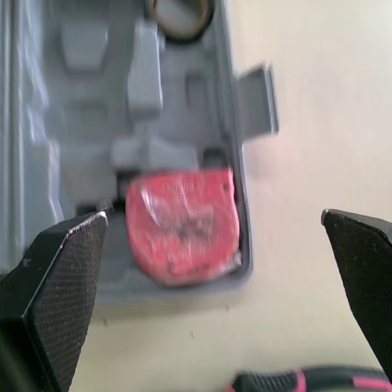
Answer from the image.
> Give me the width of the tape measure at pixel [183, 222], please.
0.057 meters.
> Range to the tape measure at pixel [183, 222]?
0.161 meters.
